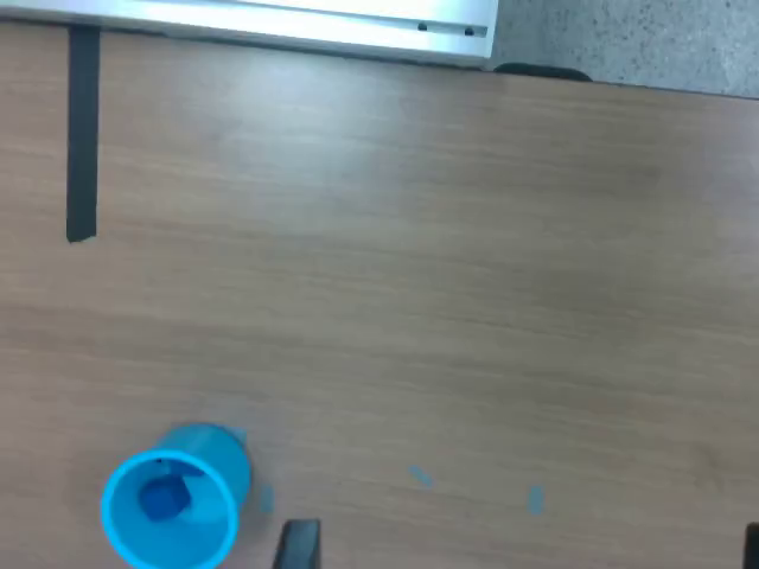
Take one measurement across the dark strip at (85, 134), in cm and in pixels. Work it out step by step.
Physical size ≈ 2.3 cm
Opposite edges: (68, 134), (99, 134)
Size in the image = 99 - 68 = 31 px
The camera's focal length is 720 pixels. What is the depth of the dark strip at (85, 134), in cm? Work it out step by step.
Distance from the camera = focal length * physical size / size in the image = 720 * 2.3 / 31 = 53.4 cm
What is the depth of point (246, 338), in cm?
56.8
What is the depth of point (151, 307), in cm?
56.9
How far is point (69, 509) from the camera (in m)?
0.608
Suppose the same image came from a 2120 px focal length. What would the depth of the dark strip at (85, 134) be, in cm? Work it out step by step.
Distance from the camera = focal length * physical size / size in the image = 2120 * 2.3 / 31 = 157.3 cm
